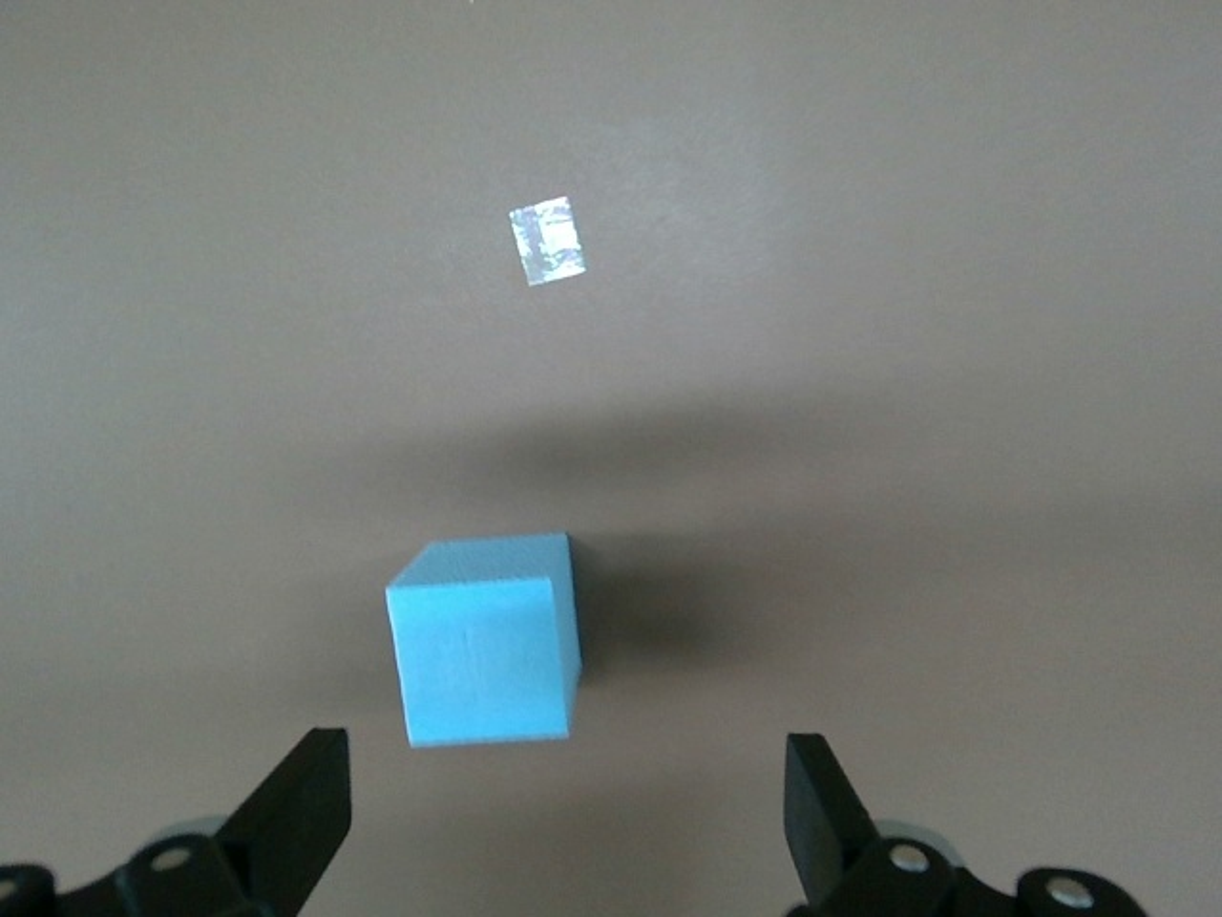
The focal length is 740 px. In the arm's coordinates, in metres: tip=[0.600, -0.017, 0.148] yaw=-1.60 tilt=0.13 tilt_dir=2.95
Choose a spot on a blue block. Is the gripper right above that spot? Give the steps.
Blue block: at (485, 637)
Going straight down, the gripper lands at: (599, 538)
Error right in the image ≈ -0.034 m
Error up in the image ≈ -0.007 m
Image right, in the arm's axes = (cos(yaw), sin(yaw)) = (cos(-1.60), sin(-1.60)) = (-0.029, -1.000)
Image up, in the arm's axes = (-sin(yaw), cos(yaw)) = (1.000, -0.029)
Move = error right * image right + error up * image up = -0.034 * (-0.029, -1.000) + (-0.007) * (1.000, -0.029) = (-0.006, 0.034) m
New position = tip + move = (0.600, -0.017) + (-0.006, 0.034) = (0.594, 0.017) m
Length of the move = sqrt((-0.006)^2 + 0.034^2) = 0.035 m
Lined up (within 0.02 m)? 0.035 >= 0.02, so no
